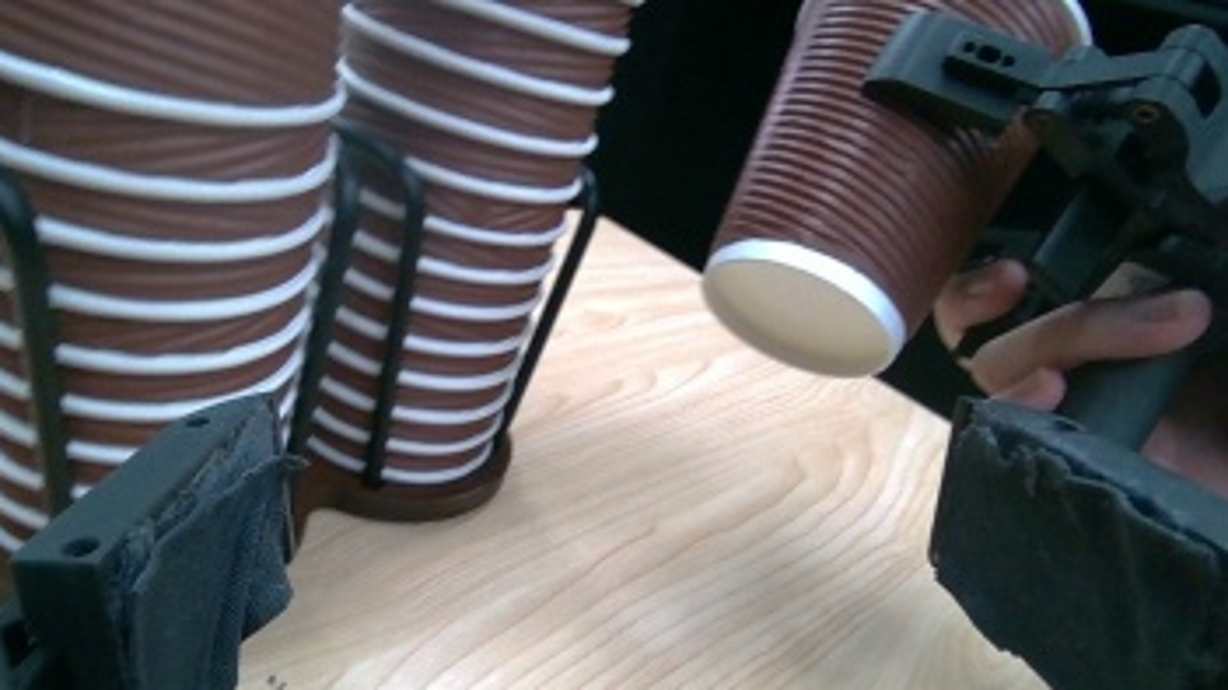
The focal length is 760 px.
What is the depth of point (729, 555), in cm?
32.7
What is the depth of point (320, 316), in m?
0.217
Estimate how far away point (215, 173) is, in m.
0.157
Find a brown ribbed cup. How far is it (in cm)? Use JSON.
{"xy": [865, 197], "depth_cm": 20.5}
